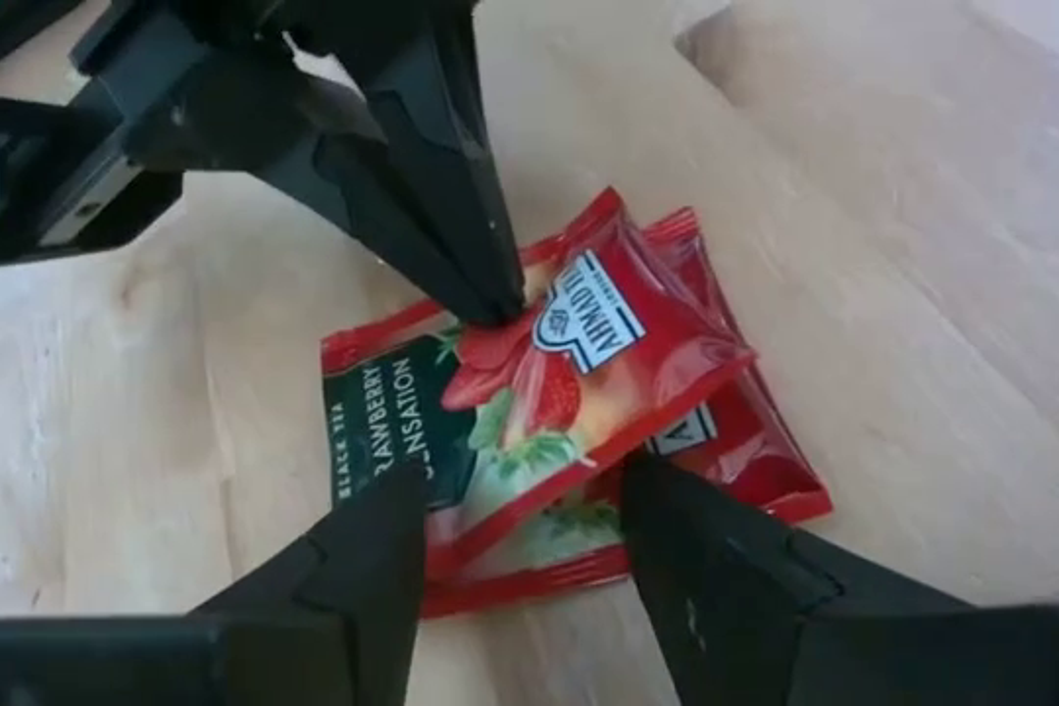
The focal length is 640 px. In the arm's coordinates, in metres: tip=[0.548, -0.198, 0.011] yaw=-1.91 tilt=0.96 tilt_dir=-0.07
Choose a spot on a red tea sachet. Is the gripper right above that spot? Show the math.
Red tea sachet: pixel (518, 403)
Spot straight below the gripper: (519, 470)
Offset right in the picture: about 0.002 m
Offset up in the picture: about 0.010 m
Picture right, in the arm's axes = (cos(yaw), sin(yaw)) = (cos(-1.91), sin(-1.91)) = (-0.333, -0.943)
Picture up, in the arm's axes = (-sin(yaw), cos(yaw)) = (0.943, -0.333)
Move = offset right * picture right + offset up * picture up = 0.002 * (-0.333, -0.943) + 0.010 * (0.943, -0.333) = (0.009, -0.005) m
New position = tip + move = (0.548, -0.198) + (0.009, -0.005) = (0.557, -0.203) m
Length of the move = sqrt(0.009^2 + (-0.005)^2) = 0.010 m
Lined up (within 0.02 m)? 0.010 < 0.02, so yes
